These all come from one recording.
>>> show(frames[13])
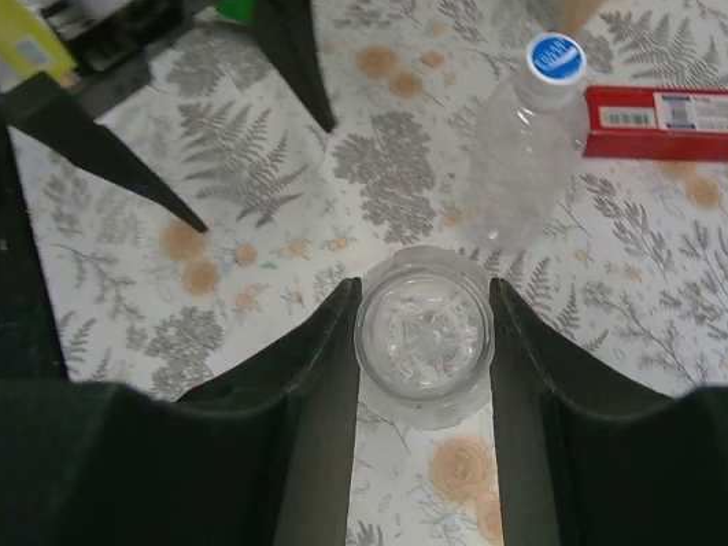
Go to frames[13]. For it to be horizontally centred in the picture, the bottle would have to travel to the left.
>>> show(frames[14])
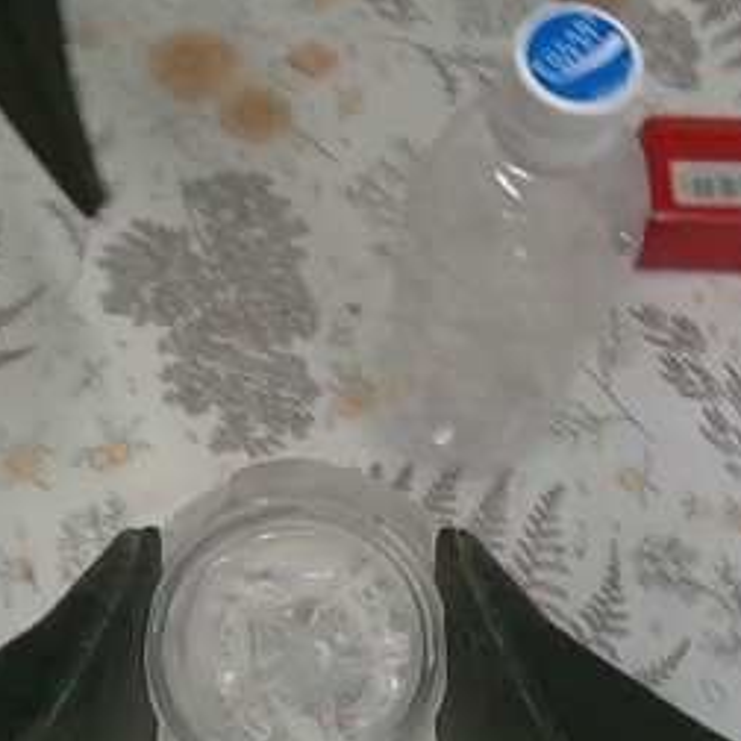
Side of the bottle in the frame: right.
